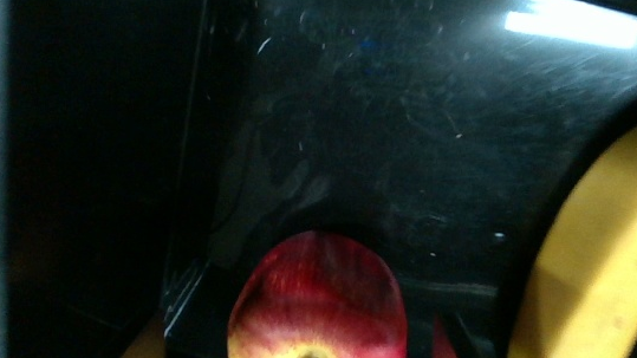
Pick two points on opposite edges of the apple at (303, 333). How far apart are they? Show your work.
Physical size ≈ 6.6 cm
Edges: (227, 333), (407, 333)
Size in the image = 407 − 227 = 180 px
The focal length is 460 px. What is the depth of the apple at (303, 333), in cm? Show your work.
Distance from the camera = focal length × physical size / size in the image = 460 × 6.6 / 180 = 16.9 cm
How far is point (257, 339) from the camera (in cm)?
16.0
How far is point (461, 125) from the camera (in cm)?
19.5
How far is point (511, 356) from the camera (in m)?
0.206
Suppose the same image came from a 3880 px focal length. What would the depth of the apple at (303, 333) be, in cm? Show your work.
Distance from the camera = focal length × physical size / size in the image = 3880 × 6.6 / 180 = 142.3 cm
